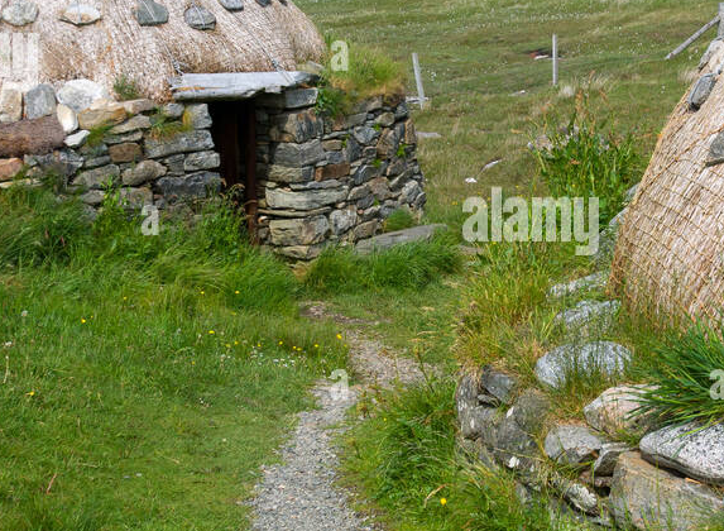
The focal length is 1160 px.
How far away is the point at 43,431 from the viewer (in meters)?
7.35

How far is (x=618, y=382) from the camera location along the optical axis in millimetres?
5806

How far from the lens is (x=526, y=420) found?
6138mm

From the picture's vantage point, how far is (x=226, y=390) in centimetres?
882

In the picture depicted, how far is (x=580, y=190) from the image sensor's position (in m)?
8.73

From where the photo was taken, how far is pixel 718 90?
6929mm

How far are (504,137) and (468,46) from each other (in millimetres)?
14068

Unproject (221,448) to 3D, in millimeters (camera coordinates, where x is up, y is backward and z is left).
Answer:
(-1206, -7863, 907)

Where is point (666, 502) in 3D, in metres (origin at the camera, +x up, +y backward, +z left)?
(-1.05, -4.99, -1.34)

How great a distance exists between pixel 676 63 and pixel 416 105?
589 cm

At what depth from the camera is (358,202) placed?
1348cm

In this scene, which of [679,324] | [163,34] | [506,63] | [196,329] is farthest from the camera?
[506,63]

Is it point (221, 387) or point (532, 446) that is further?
point (221, 387)

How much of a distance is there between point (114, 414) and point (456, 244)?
19.6 feet

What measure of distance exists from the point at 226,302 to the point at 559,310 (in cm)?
441

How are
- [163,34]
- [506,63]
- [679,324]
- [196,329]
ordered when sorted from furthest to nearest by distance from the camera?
1. [506,63]
2. [163,34]
3. [196,329]
4. [679,324]

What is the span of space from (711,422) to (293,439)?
3738 mm

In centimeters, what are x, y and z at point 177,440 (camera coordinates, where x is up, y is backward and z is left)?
(-114, -781, 118)

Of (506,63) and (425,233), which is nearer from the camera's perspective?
(425,233)

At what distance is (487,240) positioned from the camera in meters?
8.88

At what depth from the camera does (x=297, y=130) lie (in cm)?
1278

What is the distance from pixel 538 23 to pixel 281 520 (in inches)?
1258

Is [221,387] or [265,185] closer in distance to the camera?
[221,387]
